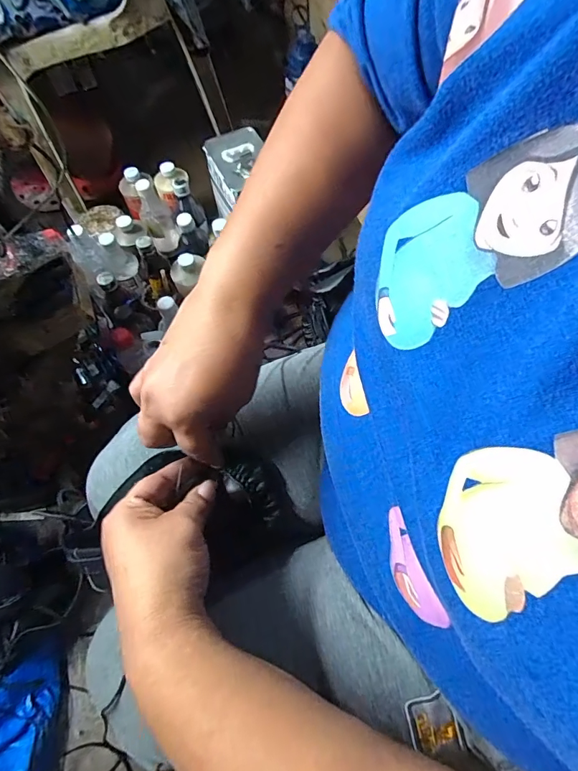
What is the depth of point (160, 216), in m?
0.87
